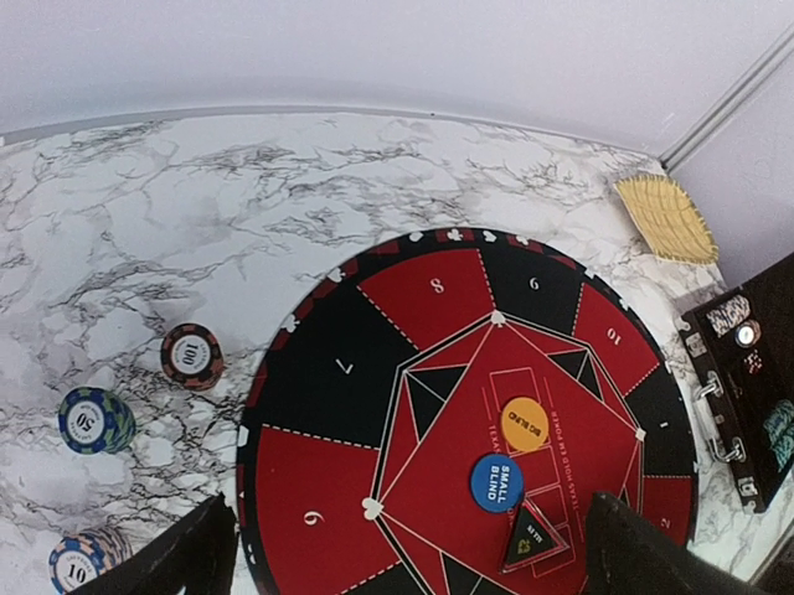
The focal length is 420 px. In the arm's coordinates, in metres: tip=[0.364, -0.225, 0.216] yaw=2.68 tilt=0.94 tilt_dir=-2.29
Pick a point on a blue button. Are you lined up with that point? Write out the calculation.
Blue button: at (498, 480)
Spot straight below the gripper: (316, 507)
Offset right in the image ≈ 0.144 m
Offset up in the image ≈ 0.019 m
Image right, in the arm's axes = (cos(yaw), sin(yaw)) = (cos(2.68), sin(2.68)) = (-0.895, 0.445)
Image up, in the arm's axes = (-sin(yaw), cos(yaw)) = (-0.445, -0.895)
Move = offset right × image right + offset up × image up = 0.144 × (-0.895, 0.445) + 0.019 × (-0.445, -0.895) = (-0.137, 0.047) m
Goal = tip + move = (0.364, -0.225) + (-0.137, 0.047) = (0.227, -0.178) m
Length of the move = √((-0.137)² + 0.047²) = 0.145 m
Lined up (within 0.02 m)? 0.145 ≥ 0.02, so no
